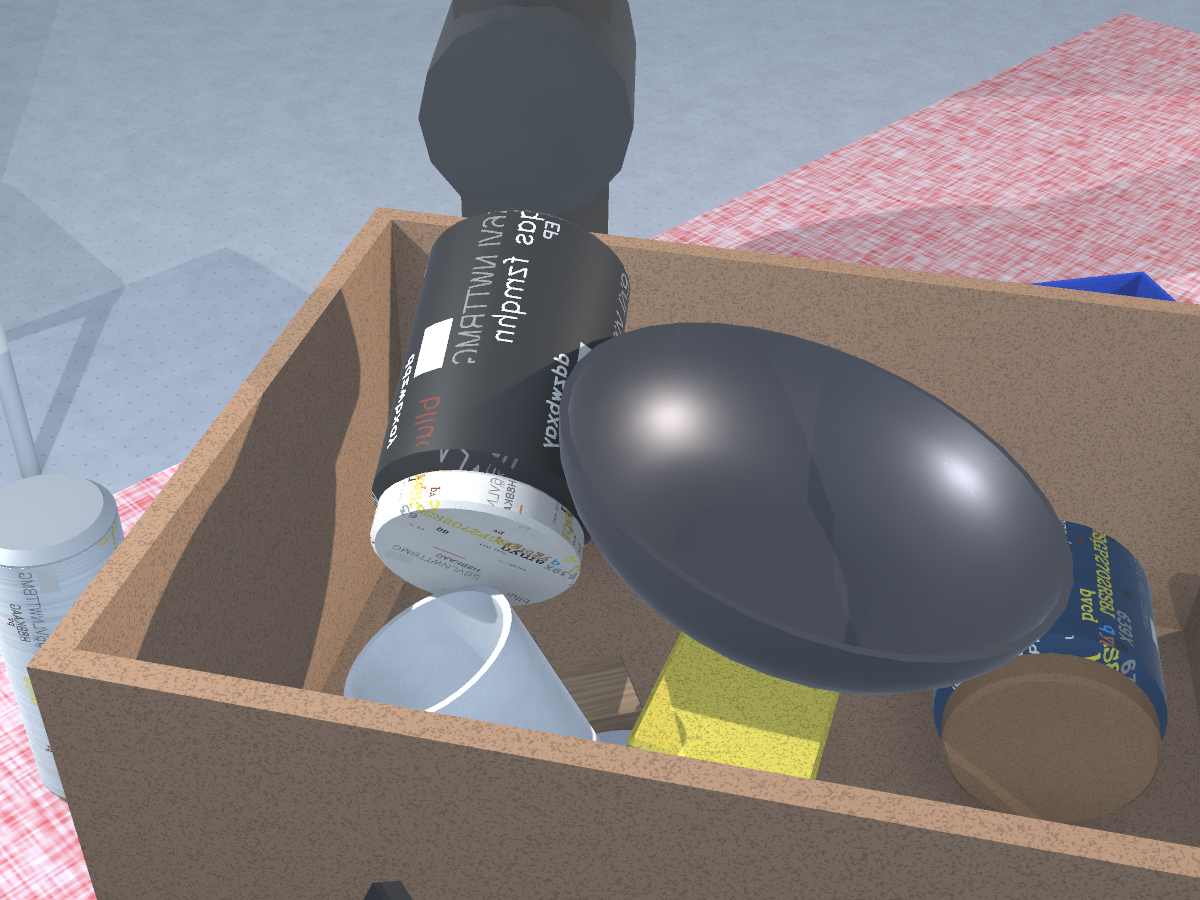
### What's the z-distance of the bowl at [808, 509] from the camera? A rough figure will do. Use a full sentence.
The distance from the camera to the bowl at [808, 509] is 54 centimetres.

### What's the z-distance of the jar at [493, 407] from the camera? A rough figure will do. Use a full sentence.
The distance from the camera to the jar at [493, 407] is 49 centimetres.

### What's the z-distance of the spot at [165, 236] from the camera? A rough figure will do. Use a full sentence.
The distance from the camera to the spot at [165, 236] is 270 centimetres.

